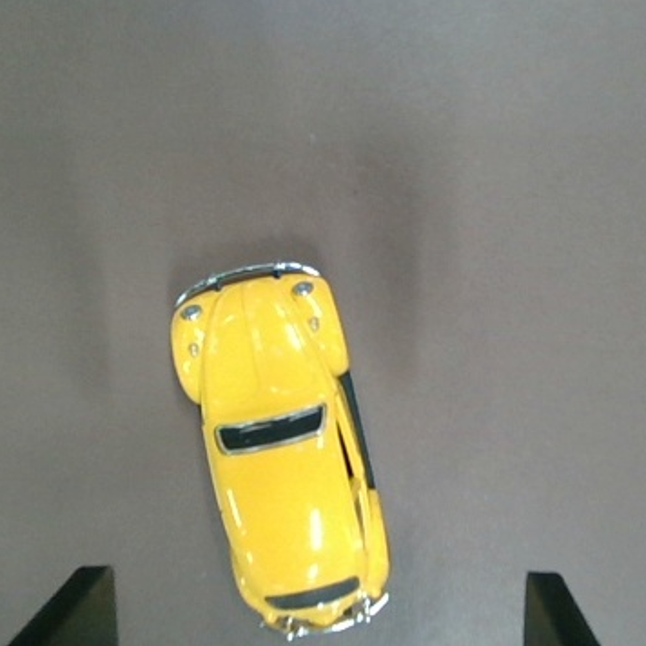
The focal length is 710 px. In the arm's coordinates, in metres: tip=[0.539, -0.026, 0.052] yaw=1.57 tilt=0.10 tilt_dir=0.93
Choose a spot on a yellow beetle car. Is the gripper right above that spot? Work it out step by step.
Yellow beetle car: pixel (256, 336)
Spot straight below the gripper: (324, 545)
Gap right in the picture ≈ -0.016 m
Gap up in the picture ≈ 0.054 m
Picture right, in the arm's axes = (cos(yaw), sin(yaw)) = (cos(1.57), sin(1.57)) = (0.001, 1.000)
Picture up, in the arm's axes = (-sin(yaw), cos(yaw)) = (-1.000, 0.001)
Move = gap right · picture right + gap up · picture up = -0.016 · (0.001, 1.000) + 0.054 · (-1.000, 0.001) = (-0.054, -0.016) m
New position = tip + move = (0.539, -0.026) + (-0.054, -0.016) = (0.485, -0.042) m
Length of the move = √((-0.054)² + (-0.016)²) = 0.056 m
Lined up (within 0.02 m)? 0.056 ≥ 0.02, so no
